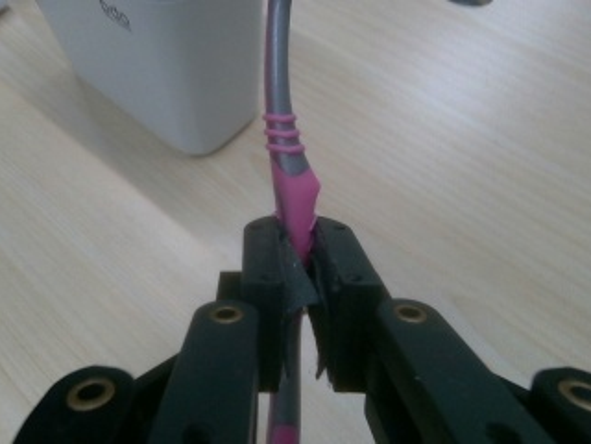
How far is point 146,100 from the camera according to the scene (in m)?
0.228

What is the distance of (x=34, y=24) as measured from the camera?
0.305 meters

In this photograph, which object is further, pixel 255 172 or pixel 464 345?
pixel 255 172

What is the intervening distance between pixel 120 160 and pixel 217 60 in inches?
3.86

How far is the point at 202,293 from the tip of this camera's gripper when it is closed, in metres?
0.117

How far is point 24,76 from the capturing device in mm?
278

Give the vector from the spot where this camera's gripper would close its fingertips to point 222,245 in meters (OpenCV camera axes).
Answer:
(-0.040, 0.007, 0.116)

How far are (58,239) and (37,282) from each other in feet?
0.088

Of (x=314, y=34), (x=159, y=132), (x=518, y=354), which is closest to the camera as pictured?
(x=518, y=354)

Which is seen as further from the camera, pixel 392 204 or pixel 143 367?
pixel 392 204

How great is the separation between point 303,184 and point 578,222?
0.770 feet

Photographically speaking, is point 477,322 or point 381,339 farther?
point 477,322

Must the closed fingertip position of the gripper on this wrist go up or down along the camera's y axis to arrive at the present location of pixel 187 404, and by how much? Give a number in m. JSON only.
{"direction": "down", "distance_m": 0.017}

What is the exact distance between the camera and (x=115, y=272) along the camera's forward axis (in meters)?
0.215

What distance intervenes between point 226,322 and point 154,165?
206 mm

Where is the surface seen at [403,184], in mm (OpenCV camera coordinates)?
(67, -24, 262)

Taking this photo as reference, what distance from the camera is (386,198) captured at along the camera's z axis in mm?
255

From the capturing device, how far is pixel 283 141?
0.309ft

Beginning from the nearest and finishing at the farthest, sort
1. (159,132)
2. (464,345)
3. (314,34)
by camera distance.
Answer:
(464,345)
(159,132)
(314,34)

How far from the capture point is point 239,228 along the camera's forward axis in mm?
235

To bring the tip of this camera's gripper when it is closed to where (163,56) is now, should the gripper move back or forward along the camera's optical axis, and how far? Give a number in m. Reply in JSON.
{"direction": "forward", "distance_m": 0.071}

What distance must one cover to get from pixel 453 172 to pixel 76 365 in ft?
0.813

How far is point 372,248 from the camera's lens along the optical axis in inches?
9.31

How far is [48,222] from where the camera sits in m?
0.226

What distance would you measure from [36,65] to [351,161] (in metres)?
0.246

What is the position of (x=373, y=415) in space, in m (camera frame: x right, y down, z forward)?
(0.014, 0.035, 0.073)

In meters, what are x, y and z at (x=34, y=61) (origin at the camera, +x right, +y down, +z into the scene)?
(-0.199, -0.122, 0.286)
